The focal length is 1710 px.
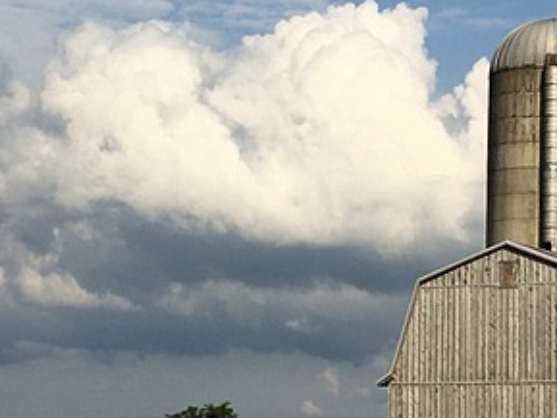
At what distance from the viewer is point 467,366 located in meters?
47.9

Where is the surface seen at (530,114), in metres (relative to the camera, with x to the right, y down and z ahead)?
(8.11, -3.03, 54.87)

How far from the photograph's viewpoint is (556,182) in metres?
53.9

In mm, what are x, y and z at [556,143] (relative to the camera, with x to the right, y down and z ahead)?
(8802, -2076, 54208)

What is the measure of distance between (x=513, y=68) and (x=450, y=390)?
12.7 m

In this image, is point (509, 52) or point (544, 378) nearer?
point (544, 378)

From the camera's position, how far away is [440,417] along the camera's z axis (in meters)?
48.2

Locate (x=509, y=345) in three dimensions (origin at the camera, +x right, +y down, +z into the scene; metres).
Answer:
(6.38, 3.77, 47.38)

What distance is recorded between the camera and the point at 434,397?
48.4 metres

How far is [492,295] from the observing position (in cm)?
4775

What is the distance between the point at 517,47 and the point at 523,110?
2553 mm

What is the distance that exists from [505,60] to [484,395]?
44.1ft

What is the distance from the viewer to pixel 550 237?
176 ft

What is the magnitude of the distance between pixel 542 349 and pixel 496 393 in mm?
1781

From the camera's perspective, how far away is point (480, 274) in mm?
48015

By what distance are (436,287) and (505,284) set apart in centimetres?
214

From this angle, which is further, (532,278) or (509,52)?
(509,52)

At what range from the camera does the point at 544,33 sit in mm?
56204

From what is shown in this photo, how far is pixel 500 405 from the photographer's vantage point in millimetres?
47227

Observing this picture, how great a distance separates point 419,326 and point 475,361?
203 centimetres

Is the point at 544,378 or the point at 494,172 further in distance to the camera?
the point at 494,172
